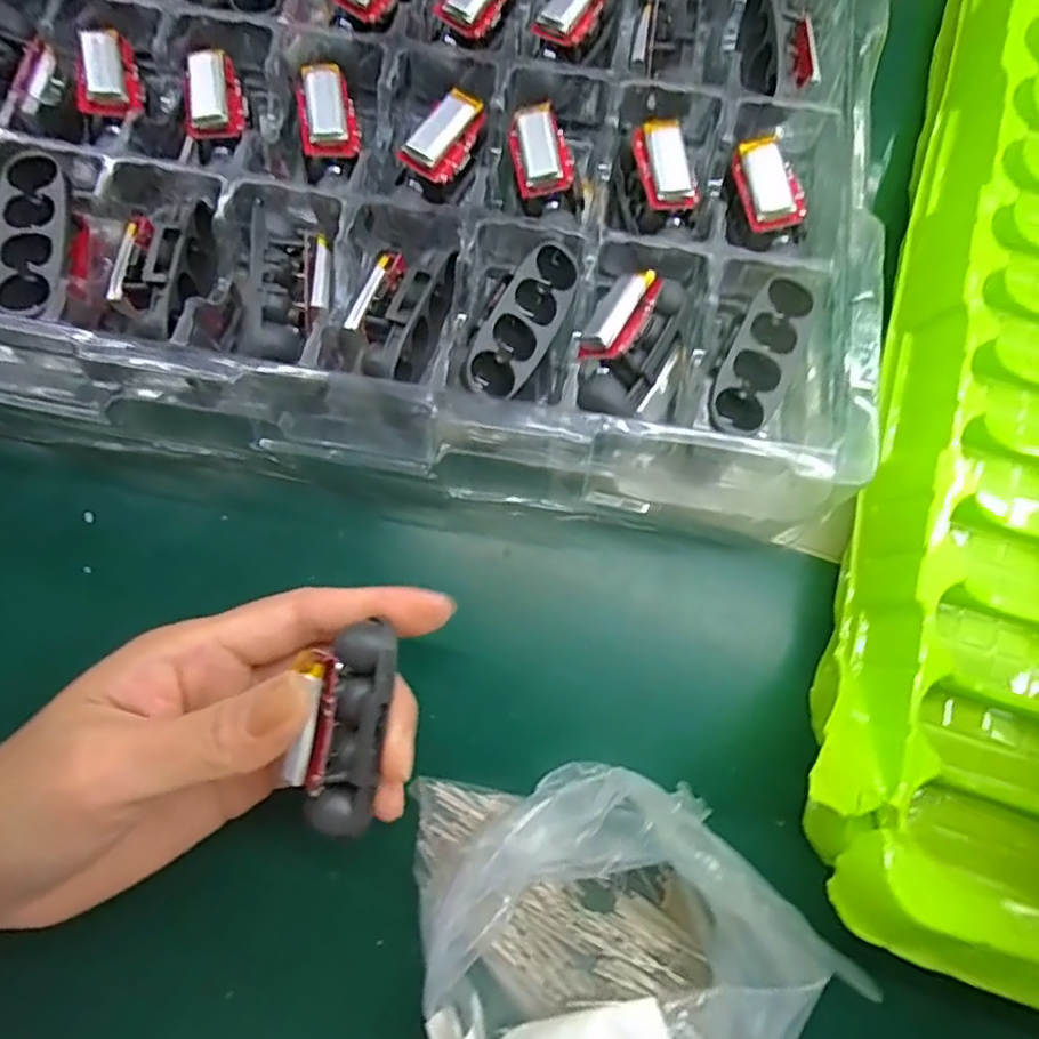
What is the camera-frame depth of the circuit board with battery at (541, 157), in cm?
24.8
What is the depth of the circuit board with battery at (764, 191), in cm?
24.8
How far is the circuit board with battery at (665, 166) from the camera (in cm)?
24.9
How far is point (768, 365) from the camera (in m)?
0.23
